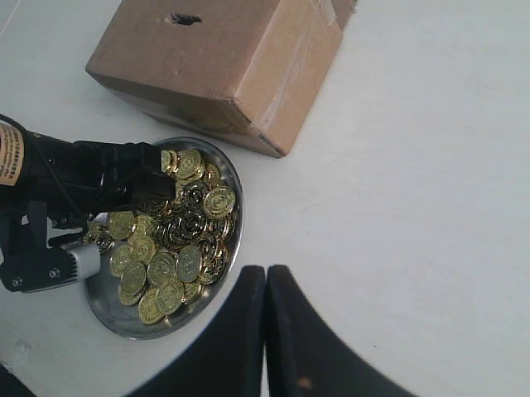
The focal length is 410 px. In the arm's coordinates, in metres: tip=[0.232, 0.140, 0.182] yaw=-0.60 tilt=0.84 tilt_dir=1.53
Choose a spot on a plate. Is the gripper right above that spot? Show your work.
Plate: at (108, 302)
Where the gripper would land: (403, 310)
Error right in the picture ≈ -0.285 m
Error up in the picture ≈ 0.007 m
Picture right, in the arm's axes = (cos(yaw), sin(yaw)) = (cos(-0.60), sin(-0.60)) = (0.825, -0.565)
Picture up, in the arm's axes = (-sin(yaw), cos(yaw)) = (0.565, 0.825)
Move = error right × picture right + error up × picture up = -0.285 × (0.825, -0.565) + 0.007 × (0.565, 0.825) = (-0.231, 0.167) m
New position = tip + move = (0.232, 0.140) + (-0.231, 0.167) = (0.001, 0.307) m
Distance to move = √((-0.231)² + 0.167²) = 0.285 m
Lined up (within 0.02 m)? 0.285 ≥ 0.02, so no
